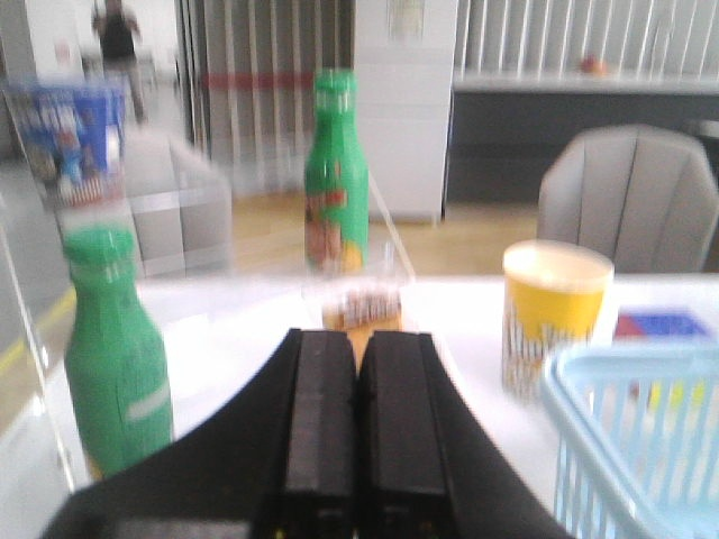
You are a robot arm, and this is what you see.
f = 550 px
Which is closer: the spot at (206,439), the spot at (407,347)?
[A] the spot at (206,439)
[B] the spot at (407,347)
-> A
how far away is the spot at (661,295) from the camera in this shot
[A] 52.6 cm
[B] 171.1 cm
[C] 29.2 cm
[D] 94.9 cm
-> D
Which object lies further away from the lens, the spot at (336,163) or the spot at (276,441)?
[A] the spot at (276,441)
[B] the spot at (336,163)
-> B
